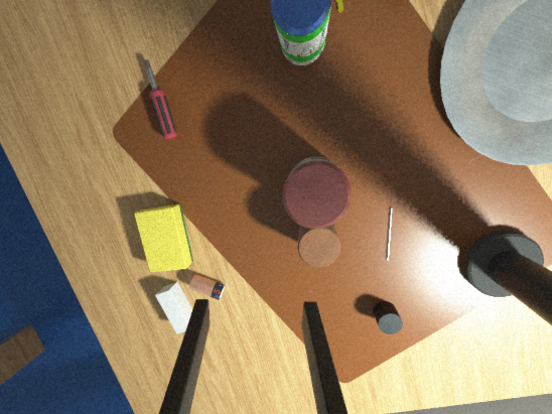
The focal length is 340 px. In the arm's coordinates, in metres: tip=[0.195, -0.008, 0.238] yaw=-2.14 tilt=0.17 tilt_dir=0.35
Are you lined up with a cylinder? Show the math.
Cylinder: at (318, 246)
Going straight down, the gripper lands at: (286, 212)
Offset right in the image ≈ 0.040 m
Offset up in the image ≈ -0.046 m
Image right, in the arm's axes = (cos(yaw), sin(yaw)) = (cos(-2.14), sin(-2.14)) = (-0.539, -0.842)
Image up, in the arm's axes = (-sin(yaw), cos(yaw)) = (0.842, -0.539)
Move = offset right * image right + offset up * image up = 0.040 * (-0.539, -0.842) + (-0.046) * (0.842, -0.539) = (-0.060, -0.009) m
Goal = tip + move = (0.195, -0.008) + (-0.060, -0.009) = (0.135, -0.017) m
Distance to move = sqrt((-0.060)^2 + (-0.009)^2) = 0.061 m
Lined up (within 0.02 m)? 0.061 >= 0.02, so no
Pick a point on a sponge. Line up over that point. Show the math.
Sponge: at (164, 238)
Going straight down, the gripper lands at: (286, 212)
Offset right in the image ≈ -0.179 m
Offset up in the image ≈ -0.059 m
Image right, in the arm's axes = (cos(yaw), sin(yaw)) = (cos(-2.14), sin(-2.14)) = (-0.539, -0.842)
Image up, in the arm's axes = (-sin(yaw), cos(yaw)) = (0.842, -0.539)
Move = offset right * image right + offset up * image up = -0.179 * (-0.539, -0.842) + (-0.059) * (0.842, -0.539) = (0.047, 0.183) m
Goal = tip + move = (0.195, -0.008) + (0.047, 0.183) = (0.242, 0.175) m
Distance to move = sqrt(0.047^2 + 0.183^2) = 0.189 m
Lined up to begin with (within 0.02 m)? 0.189 >= 0.02, so no
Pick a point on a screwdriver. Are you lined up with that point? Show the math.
Screwdriver: at (160, 106)
Going straight down, the gripper lands at: (286, 212)
Offset right in the image ≈ -0.176 m
Offset up in the image ≈ 0.118 m
Image right, in the arm's axes = (cos(yaw), sin(yaw)) = (cos(-2.14), sin(-2.14)) = (-0.539, -0.842)
Image up, in the arm's axes = (-sin(yaw), cos(yaw)) = (0.842, -0.539)
Move = offset right * image right + offset up * image up = -0.176 * (-0.539, -0.842) + 0.118 * (0.842, -0.539) = (0.194, 0.085) m
Goal = tip + move = (0.195, -0.008) + (0.194, 0.085) = (0.389, 0.077) m
Distance to move = sqrt(0.194^2 + 0.085^2) = 0.212 m
Lined up (within 0.02 m)? 0.212 >= 0.02, so no
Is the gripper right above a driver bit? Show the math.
Driver bit: at (389, 234)
Going straight down, the gripper lands at: (286, 212)
Offset right in the image ≈ 0.138 m
Offset up in the image ≈ -0.046 m
Image right, in the arm's axes = (cos(yaw), sin(yaw)) = (cos(-2.14), sin(-2.14)) = (-0.539, -0.842)
Image up, in the arm's axes = (-sin(yaw), cos(yaw)) = (0.842, -0.539)
Move = offset right * image right + offset up * image up = 0.138 * (-0.539, -0.842) + (-0.046) * (0.842, -0.539) = (-0.113, -0.091) m
Goal = tip + move = (0.195, -0.008) + (-0.113, -0.091) = (0.082, -0.099) m
Distance to move = sqrt((-0.113)^2 + (-0.091)^2) = 0.145 m
Lined up (within 0.02 m)? 0.145 >= 0.02, so no
